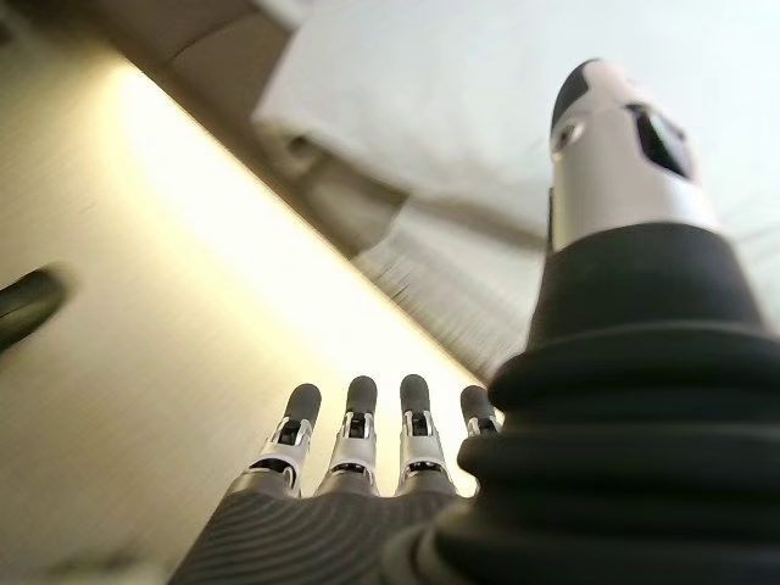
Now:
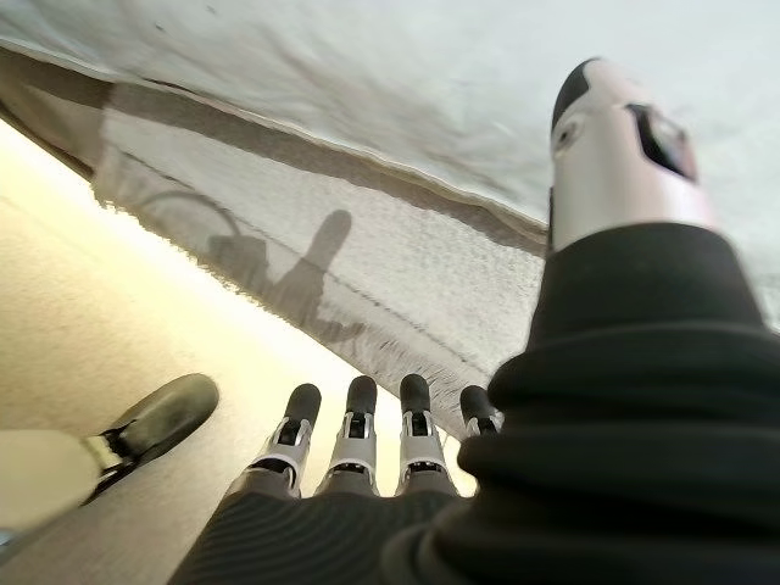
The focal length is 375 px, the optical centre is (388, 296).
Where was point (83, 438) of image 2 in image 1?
hidden
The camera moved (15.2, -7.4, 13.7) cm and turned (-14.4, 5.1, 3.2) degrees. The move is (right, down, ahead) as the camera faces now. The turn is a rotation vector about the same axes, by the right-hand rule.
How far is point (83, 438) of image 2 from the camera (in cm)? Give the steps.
Same point in image 1: hidden, so can't triangulate
Depth ≈ 42.5 cm
